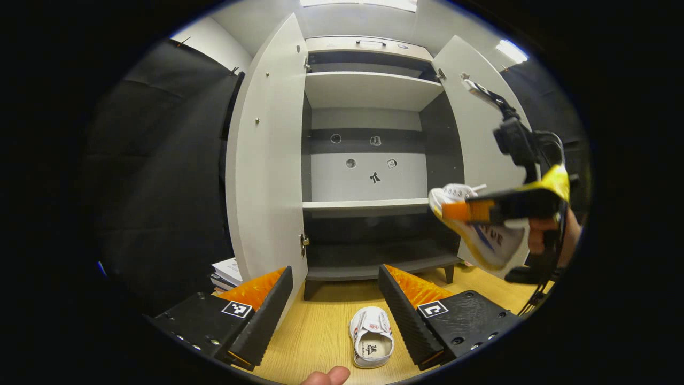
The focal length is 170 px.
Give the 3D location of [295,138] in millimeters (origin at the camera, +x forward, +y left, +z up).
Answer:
(338, 97, 137)

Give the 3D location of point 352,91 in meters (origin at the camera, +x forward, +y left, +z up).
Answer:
(0.482, -0.043, 0.404)

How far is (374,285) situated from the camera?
47.2 centimetres

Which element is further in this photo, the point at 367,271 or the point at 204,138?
the point at 204,138

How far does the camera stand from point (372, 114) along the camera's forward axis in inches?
24.43

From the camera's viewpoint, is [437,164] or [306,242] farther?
[437,164]

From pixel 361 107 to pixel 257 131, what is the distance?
0.563 metres

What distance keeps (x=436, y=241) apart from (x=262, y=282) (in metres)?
0.595

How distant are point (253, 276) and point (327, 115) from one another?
2.180 ft

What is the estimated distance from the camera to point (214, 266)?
357 mm

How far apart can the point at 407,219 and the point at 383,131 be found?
1.337ft

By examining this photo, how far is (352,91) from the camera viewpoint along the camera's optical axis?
1.579 feet

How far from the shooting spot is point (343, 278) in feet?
1.187

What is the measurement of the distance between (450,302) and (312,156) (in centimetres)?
64.6

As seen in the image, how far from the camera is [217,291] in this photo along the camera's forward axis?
1.056ft

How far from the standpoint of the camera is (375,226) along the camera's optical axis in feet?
2.040

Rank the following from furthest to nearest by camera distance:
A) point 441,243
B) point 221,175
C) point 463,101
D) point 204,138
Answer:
point 221,175 > point 204,138 > point 441,243 > point 463,101

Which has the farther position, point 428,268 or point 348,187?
point 348,187

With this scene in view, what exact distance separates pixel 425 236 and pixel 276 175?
1.999ft

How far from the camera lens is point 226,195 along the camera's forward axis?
146 mm

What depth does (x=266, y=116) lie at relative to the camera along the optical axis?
0.649ft

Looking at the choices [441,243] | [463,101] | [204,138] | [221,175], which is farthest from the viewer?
[221,175]

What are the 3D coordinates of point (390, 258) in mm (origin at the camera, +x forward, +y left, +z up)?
(448, -146, -207)
